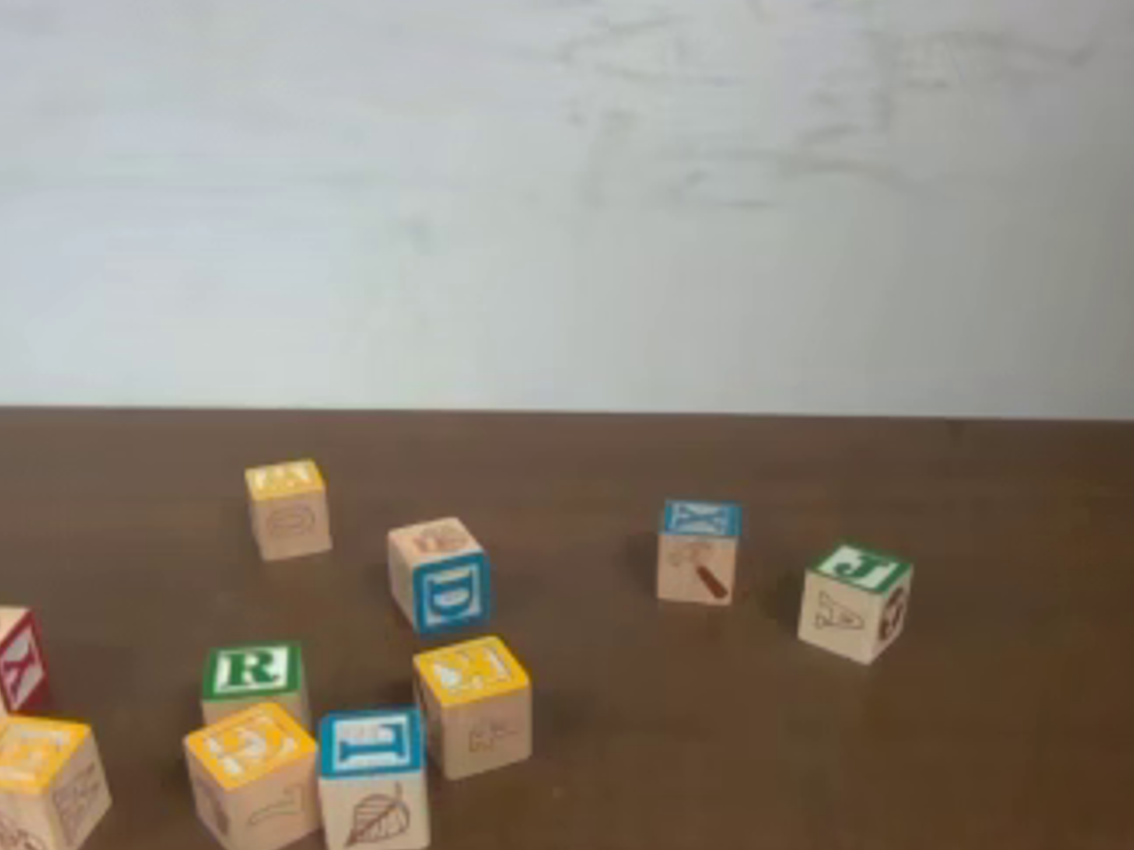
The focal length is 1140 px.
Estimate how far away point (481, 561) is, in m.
0.445
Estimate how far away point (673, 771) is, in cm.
37.4
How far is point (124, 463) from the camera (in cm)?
58.6
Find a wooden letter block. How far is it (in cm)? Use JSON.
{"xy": [253, 757], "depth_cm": 33.3}
